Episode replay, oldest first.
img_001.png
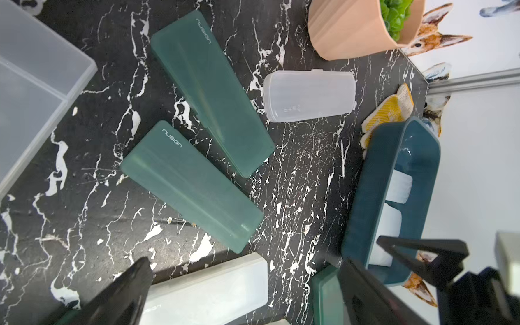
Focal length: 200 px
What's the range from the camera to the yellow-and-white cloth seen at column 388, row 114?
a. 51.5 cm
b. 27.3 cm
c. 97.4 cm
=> a. 51.5 cm
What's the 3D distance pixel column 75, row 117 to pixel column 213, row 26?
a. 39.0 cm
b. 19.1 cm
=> b. 19.1 cm
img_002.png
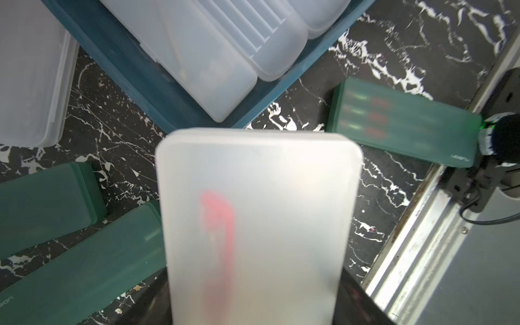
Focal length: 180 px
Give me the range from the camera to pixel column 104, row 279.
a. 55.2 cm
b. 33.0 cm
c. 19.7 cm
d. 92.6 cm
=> c. 19.7 cm
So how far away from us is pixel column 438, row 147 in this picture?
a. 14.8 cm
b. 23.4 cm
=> b. 23.4 cm
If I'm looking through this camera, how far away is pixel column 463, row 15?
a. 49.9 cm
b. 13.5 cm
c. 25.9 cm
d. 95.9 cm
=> c. 25.9 cm
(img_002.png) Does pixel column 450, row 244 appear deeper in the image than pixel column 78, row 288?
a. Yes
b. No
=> a. Yes
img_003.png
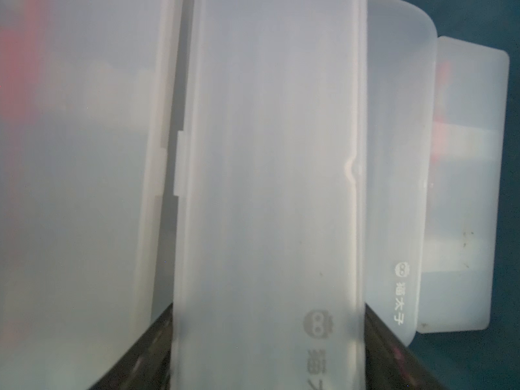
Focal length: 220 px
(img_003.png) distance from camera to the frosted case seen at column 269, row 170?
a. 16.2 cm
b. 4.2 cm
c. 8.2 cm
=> c. 8.2 cm
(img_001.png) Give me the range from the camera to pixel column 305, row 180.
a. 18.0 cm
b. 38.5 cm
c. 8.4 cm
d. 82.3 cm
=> b. 38.5 cm
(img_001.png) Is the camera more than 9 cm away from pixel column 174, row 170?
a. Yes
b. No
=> a. Yes
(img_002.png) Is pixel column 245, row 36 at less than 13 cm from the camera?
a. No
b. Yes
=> a. No
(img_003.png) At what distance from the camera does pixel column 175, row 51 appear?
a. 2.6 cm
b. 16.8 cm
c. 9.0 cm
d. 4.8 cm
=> c. 9.0 cm
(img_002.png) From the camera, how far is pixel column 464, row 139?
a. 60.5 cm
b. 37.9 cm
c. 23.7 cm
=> c. 23.7 cm
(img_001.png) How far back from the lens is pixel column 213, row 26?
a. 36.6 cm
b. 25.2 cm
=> b. 25.2 cm
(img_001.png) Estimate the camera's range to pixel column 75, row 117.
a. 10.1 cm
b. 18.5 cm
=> b. 18.5 cm
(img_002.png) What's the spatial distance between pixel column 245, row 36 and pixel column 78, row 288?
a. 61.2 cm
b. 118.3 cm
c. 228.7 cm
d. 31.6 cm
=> d. 31.6 cm
